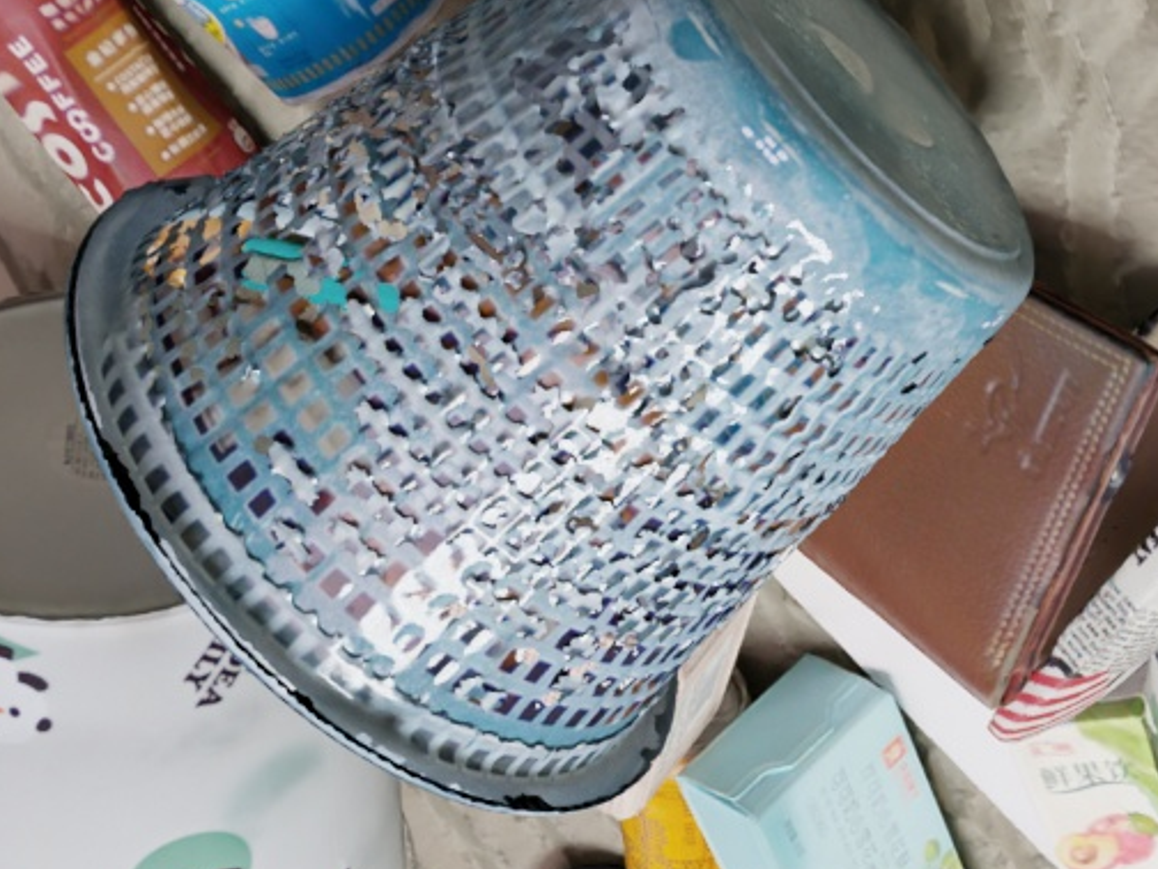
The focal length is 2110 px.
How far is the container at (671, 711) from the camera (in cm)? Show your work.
Opposite edges: (454, 800), (749, 588)
True span ≈ 13.2 cm
Apparent span = √((749 − 454)² + (800 − 588)²) = 363 px
Distance from the camera = focal length × true span / apparent span = 2110 × 13.2 / 363 = 76.7 cm
